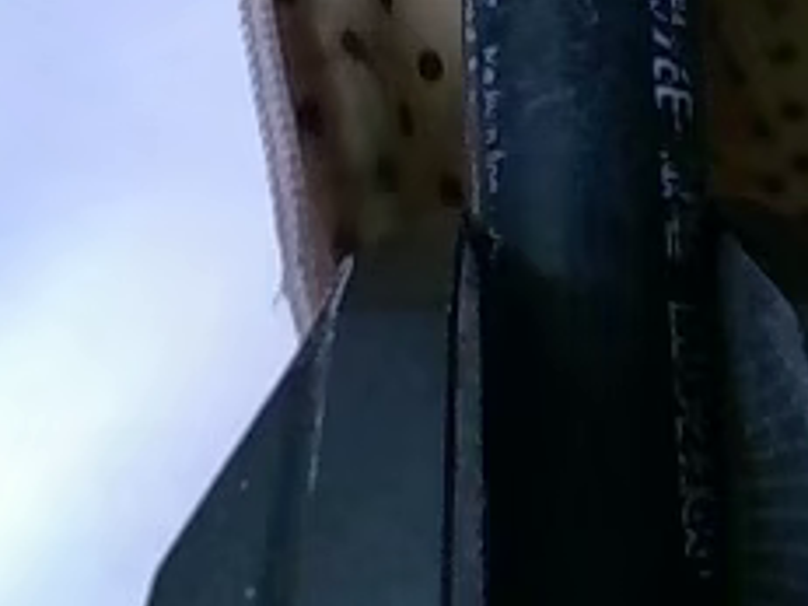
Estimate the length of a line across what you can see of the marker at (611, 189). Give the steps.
Physical size: about 1.6 cm
Edge pixels: (475, 195), (706, 186)
Size in the image = sqrt((706 - 475)^2 + (195 - 186)^2) = 231 px
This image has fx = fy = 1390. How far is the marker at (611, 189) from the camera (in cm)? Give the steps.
Distance from the camera = focal length * physical size / size in the image = 1390 * 1.6 / 231 = 9.6 cm
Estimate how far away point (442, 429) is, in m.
0.069
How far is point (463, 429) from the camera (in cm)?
7.2
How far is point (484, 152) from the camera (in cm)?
9.9
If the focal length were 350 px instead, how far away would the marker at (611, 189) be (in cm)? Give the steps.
Distance from the camera = focal length * physical size / size in the image = 350 * 1.6 / 231 = 2.4 cm
